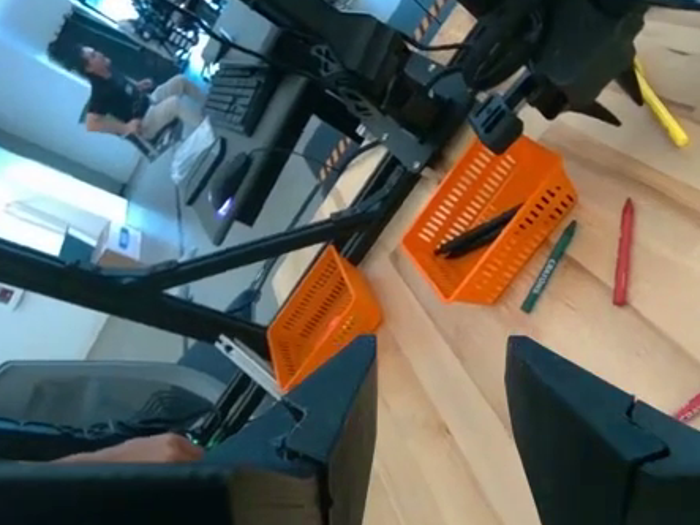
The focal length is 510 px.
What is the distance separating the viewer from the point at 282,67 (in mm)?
999

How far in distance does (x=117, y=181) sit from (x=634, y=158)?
598.6 cm

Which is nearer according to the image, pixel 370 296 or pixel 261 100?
pixel 370 296

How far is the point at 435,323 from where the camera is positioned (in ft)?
1.688

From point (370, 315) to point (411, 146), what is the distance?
214mm

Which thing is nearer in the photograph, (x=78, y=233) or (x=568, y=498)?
(x=568, y=498)

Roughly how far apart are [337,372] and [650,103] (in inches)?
16.51

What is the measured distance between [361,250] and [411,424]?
248 millimetres

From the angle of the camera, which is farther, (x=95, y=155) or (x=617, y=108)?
(x=95, y=155)

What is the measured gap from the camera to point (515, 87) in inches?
14.74

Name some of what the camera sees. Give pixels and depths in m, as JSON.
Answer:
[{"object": "green stick", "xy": [549, 268], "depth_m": 0.421}, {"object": "red crayon", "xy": [624, 252], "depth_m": 0.370}]

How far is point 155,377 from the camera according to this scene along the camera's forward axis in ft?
4.654

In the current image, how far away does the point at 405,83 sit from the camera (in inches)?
22.27

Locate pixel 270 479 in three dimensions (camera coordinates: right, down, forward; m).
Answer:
(-0.006, 0.017, 0.041)

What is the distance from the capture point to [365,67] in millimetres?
519

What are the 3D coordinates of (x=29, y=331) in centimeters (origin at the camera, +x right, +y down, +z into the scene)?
(-299.9, 64.9, 507.5)

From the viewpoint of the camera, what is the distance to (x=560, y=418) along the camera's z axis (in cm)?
7.5

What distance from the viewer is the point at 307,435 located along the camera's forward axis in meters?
0.064
